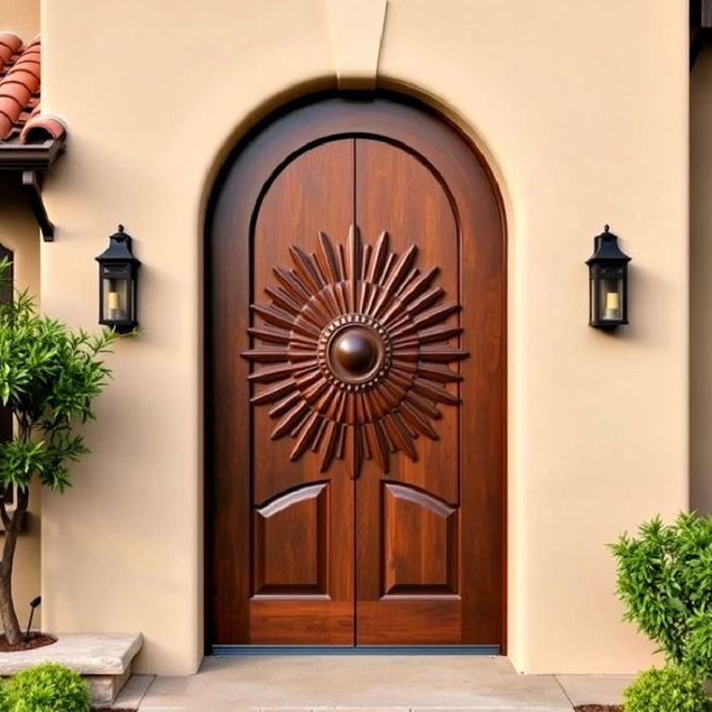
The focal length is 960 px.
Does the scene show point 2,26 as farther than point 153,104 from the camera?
Yes

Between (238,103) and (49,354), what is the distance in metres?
1.81

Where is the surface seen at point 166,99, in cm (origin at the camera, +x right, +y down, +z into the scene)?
(-108, -147, 549)

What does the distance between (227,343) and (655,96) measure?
2856 mm

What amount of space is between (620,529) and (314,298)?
7.21 feet

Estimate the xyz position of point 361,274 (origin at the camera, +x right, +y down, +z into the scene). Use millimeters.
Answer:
(33, -488, 5742)

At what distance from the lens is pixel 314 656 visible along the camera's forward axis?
5667 mm

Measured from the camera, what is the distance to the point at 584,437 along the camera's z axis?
5469 mm

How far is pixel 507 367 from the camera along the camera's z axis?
5.69m

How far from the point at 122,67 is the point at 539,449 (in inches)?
127

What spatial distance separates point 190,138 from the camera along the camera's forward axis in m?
5.49

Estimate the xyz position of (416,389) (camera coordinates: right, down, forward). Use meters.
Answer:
(0.36, 0.20, 5.74)

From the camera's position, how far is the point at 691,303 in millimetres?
5995

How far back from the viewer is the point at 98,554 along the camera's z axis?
541 cm

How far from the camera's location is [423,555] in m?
5.75

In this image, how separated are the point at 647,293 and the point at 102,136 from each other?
323 cm

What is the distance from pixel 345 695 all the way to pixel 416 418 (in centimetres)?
162

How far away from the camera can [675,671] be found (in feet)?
15.7

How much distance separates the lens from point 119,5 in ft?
18.0

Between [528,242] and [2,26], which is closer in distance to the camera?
[528,242]

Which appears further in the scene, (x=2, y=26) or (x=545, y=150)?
(x=2, y=26)
